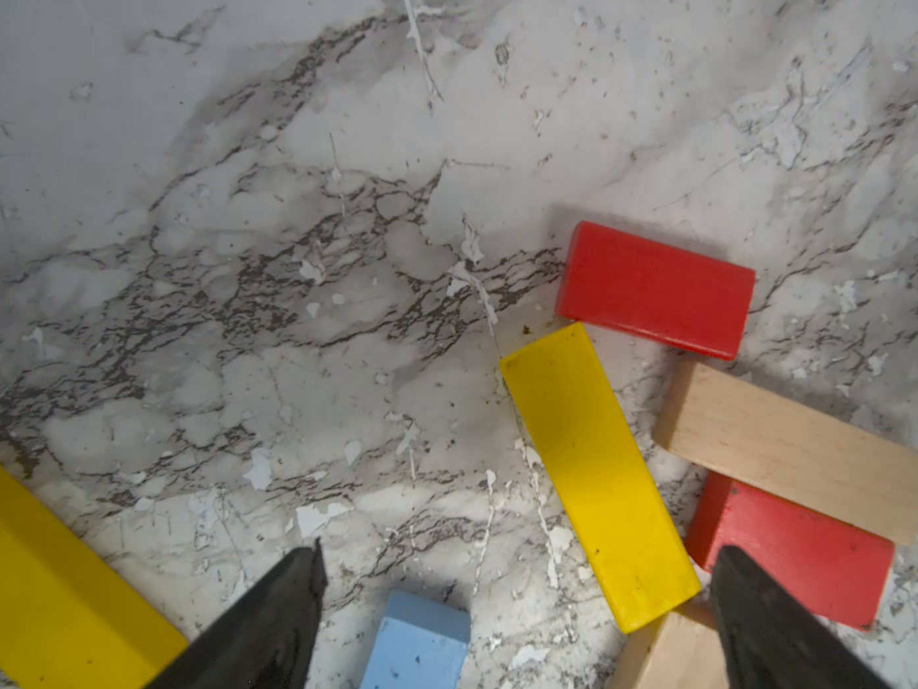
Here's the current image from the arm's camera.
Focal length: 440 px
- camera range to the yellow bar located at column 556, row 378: 0.14 meters
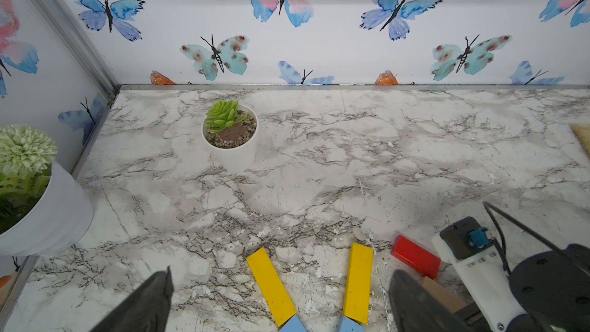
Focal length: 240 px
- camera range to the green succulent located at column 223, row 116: 0.36 meters
